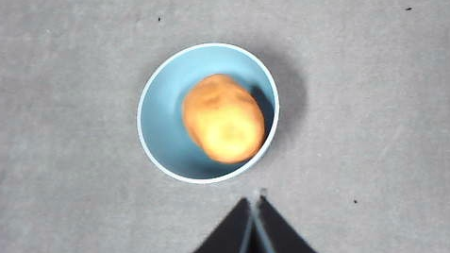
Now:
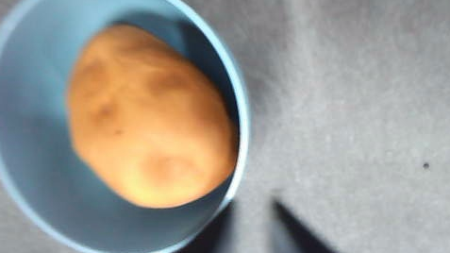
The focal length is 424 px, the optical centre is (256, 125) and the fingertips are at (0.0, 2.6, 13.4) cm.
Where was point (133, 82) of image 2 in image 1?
[230, 92]
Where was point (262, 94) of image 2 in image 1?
[279, 138]
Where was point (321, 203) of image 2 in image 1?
[291, 208]
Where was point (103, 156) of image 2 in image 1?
[204, 117]
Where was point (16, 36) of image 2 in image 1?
[174, 62]
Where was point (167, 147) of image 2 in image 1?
[236, 122]
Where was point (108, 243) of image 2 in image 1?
[179, 172]
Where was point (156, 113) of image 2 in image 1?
[237, 106]
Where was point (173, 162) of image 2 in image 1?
[235, 130]
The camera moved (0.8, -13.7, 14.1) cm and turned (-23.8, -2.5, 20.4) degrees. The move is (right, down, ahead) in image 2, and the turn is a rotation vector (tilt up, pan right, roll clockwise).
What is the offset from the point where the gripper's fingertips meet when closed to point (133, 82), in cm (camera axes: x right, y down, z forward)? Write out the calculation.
Same point in image 1: (230, 92)
Lens distortion: small
Corrected for the turn = (230, 92) rotated by (23.8, 2.5, -20.4) degrees = (201, -88)
Shift in y = -88 − 82 = -170 px
Pixels from centre = -88 − 125 = -213 px
Depth = (focal length × move down − pixels from centre × move ahead) ÷ shift = (424 × (-13.7) − (-213) × 14.1) ÷ (-170) = (-5808.8 − (-3003.3)) ÷ (-170) = -2805.5 ÷ (-170) = 16.5 cm
Right of the camera = (x − centre x) × depth ÷ focal length = (133 − 256) × 16.5 ÷ 424 = -4.8 cm
Down from the camera = (y − centre y) × depth ÷ focal length = (82 − 125) × 16.5 ÷ 424 = -1.7 cm
Offset = (right, down, depth) − fingertips = (-4.8, -1.7, 16.5) − (0.0, 2.6, 13.4) = (-4.8, -4.3, 3.1) cm
Between the fingers? no
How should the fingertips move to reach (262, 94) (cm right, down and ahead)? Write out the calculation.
Same point in image 1: (279, 138)
Lens distortion: small
Corrected for the turn = (279, 138) rotated by (23.8, 2.5, -20.4) degrees = (270, -57)
Shift in y = -57 − 94 = -151 px
Pixels from centre = -57 − 125 = -182 px
Depth = (focal length × move down − pixels from centre × move ahead) ÷ shift = (424 × (-13.7) − (-182) × 14.1) ÷ (-151) = (-5808.8 − (-2566.2)) ÷ (-151) = -3242.6 ÷ (-151) = 21.5 cm
Right of the camera = (x − centre x) × depth ÷ focal length = (262 − 256) × 21.5 ÷ 424 = 0.3 cm
Down from the camera = (y − centre y) × depth ÷ focal length = (94 − 125) × 21.5 ÷ 424 = -1.6 cm
Offset = (right, down, depth) − fingertips = (0.3, -1.6, 21.5) − (0.0, 2.6, 13.4) = (0.3, -4.2, 8.1) cm
Between the fingers? no
